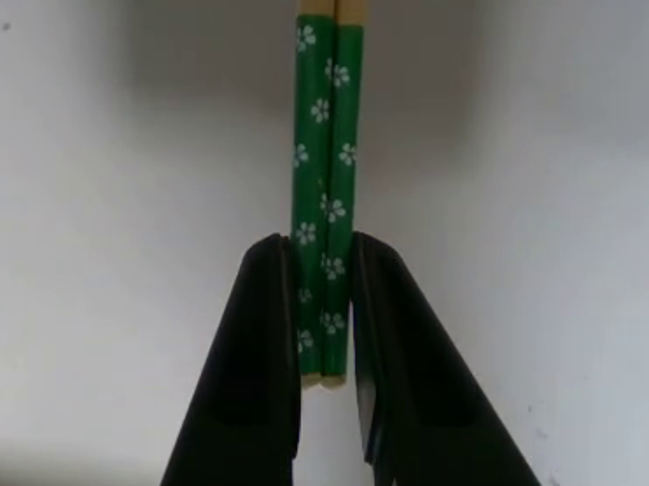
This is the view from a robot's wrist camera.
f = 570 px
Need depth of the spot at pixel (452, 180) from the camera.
7.0 in.
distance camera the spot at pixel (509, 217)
7.2 in.
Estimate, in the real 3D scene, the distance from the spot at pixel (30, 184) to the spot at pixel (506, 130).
5.8 in.
